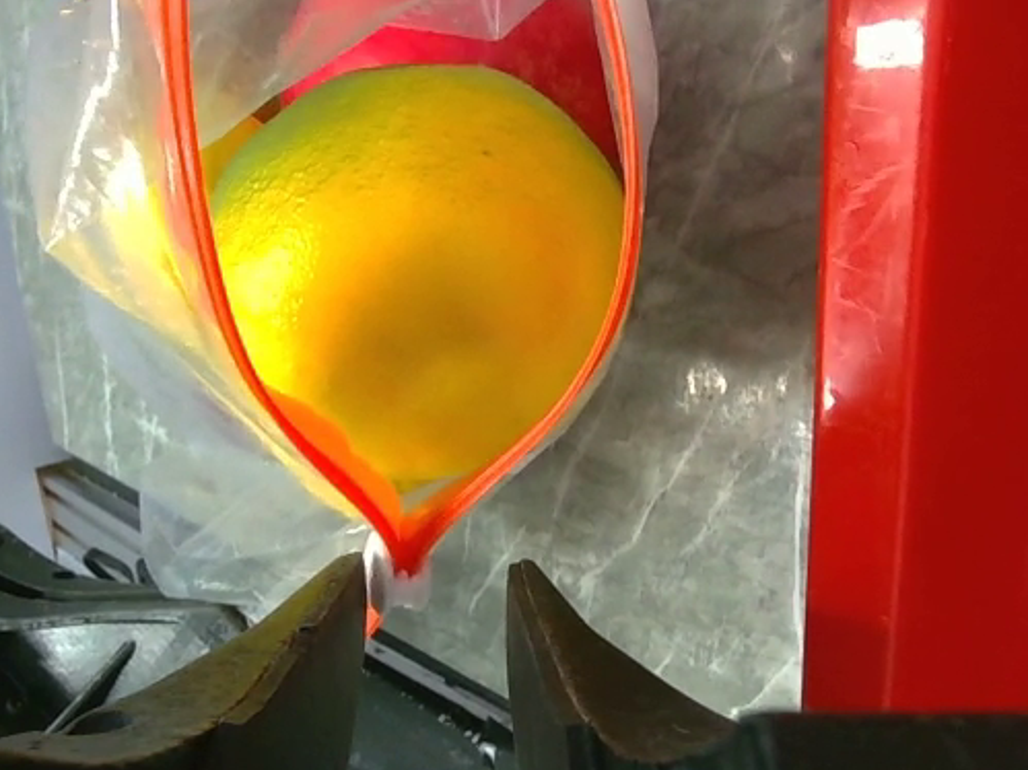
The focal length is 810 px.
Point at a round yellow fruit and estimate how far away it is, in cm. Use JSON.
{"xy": [419, 221], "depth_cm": 14.2}
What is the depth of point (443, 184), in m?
0.142
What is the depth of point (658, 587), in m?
0.241
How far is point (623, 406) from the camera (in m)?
0.232
